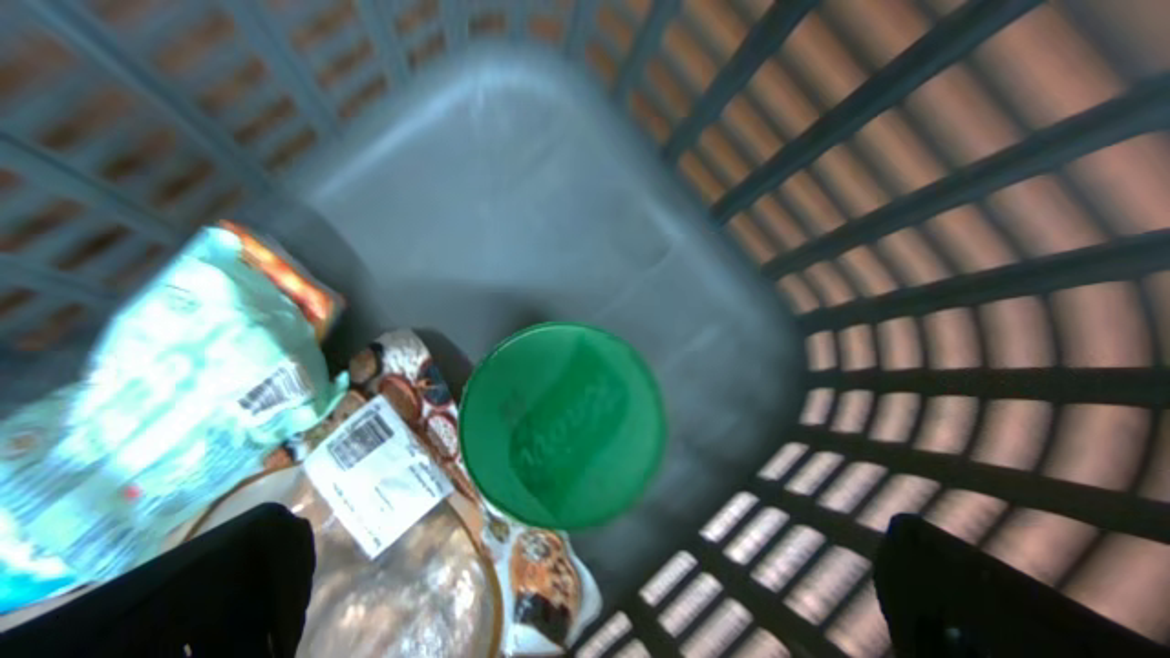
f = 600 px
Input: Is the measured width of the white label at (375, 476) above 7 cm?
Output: no
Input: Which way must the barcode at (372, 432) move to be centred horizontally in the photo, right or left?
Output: right
